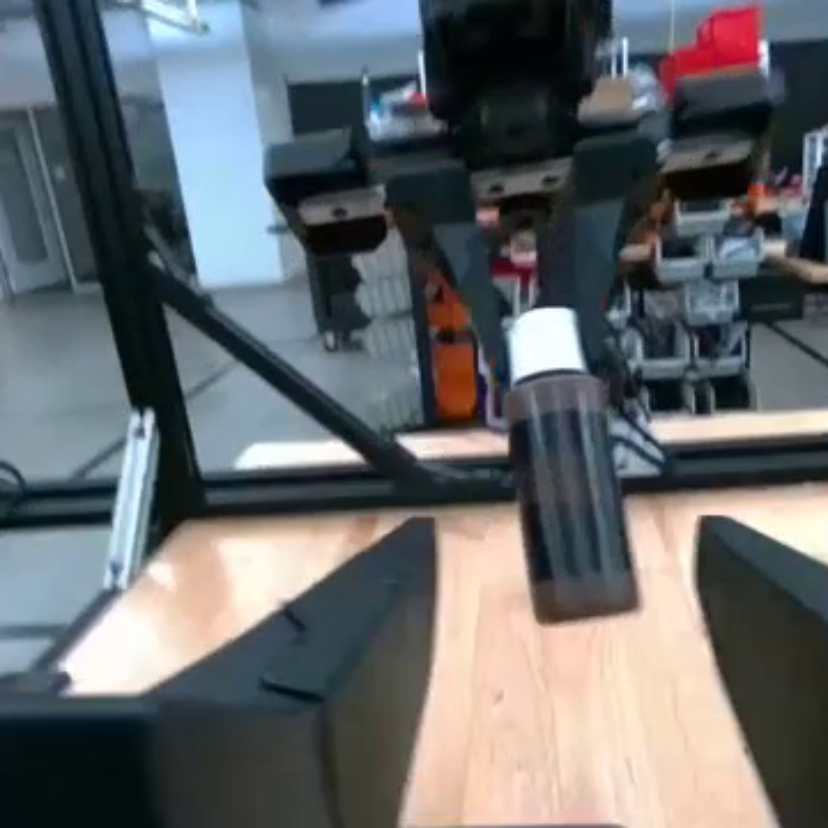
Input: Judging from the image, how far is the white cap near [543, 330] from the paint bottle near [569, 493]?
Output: About 5.5 cm
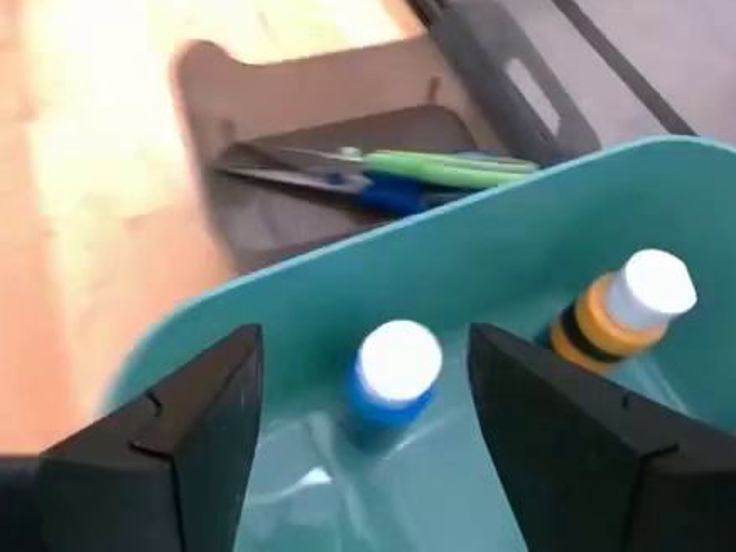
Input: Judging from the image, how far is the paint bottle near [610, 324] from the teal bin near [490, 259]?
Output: About 5.4 cm
